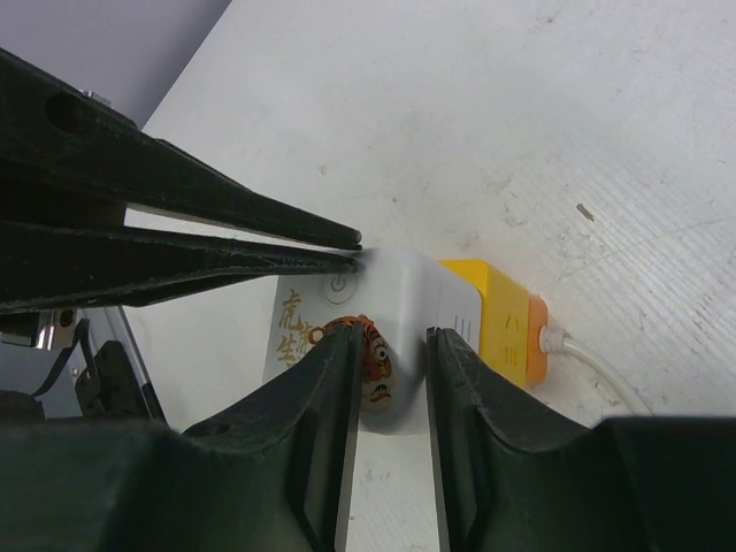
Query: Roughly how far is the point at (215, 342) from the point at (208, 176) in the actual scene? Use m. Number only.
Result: 0.308
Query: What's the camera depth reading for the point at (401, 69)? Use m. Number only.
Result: 0.350
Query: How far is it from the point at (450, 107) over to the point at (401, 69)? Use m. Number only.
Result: 0.054
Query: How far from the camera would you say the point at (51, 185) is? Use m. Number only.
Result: 0.118
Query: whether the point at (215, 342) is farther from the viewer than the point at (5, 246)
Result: Yes.
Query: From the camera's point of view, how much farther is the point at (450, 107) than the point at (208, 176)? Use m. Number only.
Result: 0.200
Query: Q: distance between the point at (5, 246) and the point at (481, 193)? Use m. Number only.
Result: 0.247
